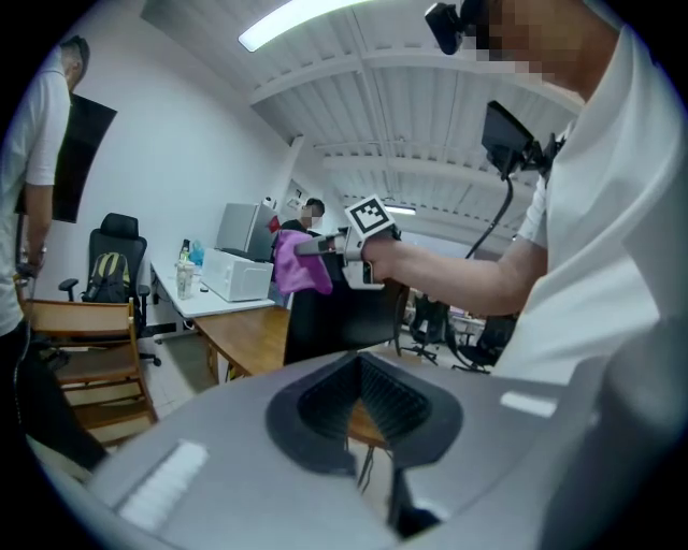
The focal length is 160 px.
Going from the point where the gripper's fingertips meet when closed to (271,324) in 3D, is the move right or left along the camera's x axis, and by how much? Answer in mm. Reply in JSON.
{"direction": "left", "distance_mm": 388}

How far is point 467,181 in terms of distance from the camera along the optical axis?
63.94 inches

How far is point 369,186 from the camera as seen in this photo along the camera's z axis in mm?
2919

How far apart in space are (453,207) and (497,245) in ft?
4.537

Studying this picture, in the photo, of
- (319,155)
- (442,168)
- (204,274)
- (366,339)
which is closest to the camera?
(366,339)

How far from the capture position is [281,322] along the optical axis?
2.661ft

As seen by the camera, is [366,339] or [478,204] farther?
[478,204]

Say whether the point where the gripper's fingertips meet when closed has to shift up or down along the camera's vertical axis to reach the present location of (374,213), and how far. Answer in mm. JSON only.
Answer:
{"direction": "up", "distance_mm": 155}

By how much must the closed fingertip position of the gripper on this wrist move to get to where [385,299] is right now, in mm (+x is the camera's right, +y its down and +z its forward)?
(137, 41, 498)

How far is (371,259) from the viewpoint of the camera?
0.918ft

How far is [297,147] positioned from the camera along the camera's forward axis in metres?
1.851

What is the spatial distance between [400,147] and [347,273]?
2.261 m

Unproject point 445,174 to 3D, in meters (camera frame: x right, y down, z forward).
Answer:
(1.242, -1.269, 1.693)

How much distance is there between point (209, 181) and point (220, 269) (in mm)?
1105

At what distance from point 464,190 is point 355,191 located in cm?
211.2

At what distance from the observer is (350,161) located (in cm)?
215.2

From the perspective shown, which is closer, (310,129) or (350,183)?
(310,129)

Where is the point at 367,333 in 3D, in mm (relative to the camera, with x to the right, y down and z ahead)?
(70, 210, 556)

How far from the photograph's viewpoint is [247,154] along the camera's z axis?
1.403 metres

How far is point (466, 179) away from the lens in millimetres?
1616

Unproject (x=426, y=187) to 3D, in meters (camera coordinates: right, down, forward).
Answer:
(1.329, -1.473, 2.408)

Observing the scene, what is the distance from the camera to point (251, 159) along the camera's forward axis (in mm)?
1466

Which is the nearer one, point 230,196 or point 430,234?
point 230,196

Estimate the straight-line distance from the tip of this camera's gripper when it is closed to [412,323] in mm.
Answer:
2234

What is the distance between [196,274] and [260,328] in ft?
2.860

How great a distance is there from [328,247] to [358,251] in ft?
0.179

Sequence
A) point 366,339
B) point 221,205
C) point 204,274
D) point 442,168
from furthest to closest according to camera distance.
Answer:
point 442,168 → point 221,205 → point 204,274 → point 366,339
